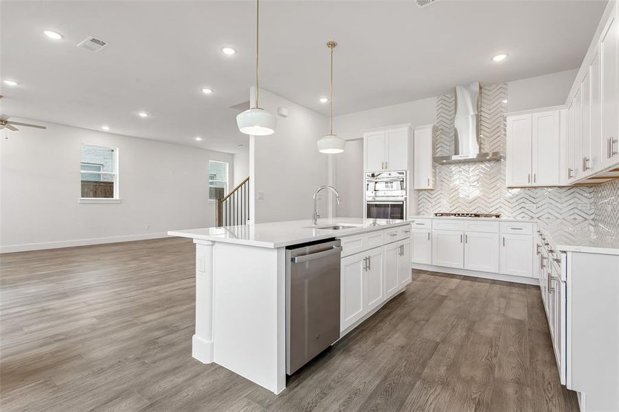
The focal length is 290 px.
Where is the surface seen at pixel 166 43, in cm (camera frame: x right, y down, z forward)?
(-161, -183, 329)

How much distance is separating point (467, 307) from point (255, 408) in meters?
2.48

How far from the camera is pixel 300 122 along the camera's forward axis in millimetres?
5492

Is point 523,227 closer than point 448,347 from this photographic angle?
No

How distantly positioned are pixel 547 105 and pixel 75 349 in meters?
6.06

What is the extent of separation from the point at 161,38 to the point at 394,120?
156 inches

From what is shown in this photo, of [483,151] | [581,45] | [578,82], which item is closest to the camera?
[578,82]

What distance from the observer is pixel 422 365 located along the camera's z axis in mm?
2014

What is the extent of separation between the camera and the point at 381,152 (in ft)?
16.6

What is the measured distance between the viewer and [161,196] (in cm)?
868

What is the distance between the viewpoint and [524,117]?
3.99 m

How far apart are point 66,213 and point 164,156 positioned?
9.35 feet

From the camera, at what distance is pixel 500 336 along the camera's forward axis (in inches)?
95.6

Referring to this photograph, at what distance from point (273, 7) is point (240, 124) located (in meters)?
1.35

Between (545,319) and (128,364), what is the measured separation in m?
3.56

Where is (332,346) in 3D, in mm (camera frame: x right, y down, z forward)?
(183, 1103, 2293)

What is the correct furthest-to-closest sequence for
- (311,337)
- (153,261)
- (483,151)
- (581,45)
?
(153,261)
(483,151)
(581,45)
(311,337)

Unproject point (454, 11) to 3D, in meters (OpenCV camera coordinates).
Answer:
(1.38, -1.85, 2.78)

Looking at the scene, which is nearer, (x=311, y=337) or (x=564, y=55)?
(x=311, y=337)

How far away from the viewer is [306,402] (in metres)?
1.65

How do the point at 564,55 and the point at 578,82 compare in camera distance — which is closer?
the point at 578,82

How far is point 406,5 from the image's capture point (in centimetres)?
269

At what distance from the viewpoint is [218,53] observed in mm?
3520
